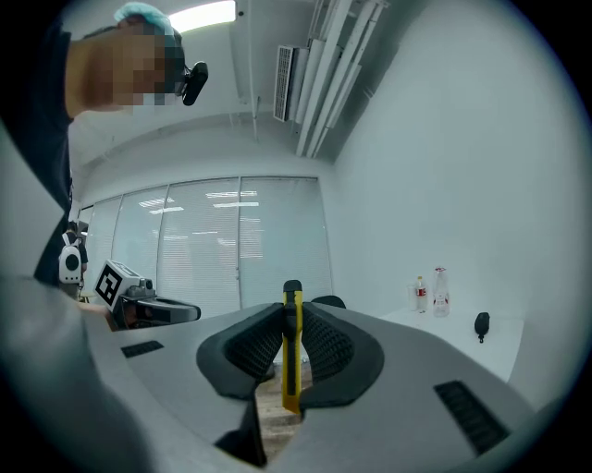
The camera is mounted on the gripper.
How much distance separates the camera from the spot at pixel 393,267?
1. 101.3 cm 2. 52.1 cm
1.

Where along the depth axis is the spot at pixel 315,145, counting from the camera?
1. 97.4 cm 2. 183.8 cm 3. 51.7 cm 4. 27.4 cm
2.

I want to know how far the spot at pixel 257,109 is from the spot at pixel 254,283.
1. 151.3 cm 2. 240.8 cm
2.

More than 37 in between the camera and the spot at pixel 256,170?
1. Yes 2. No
1.

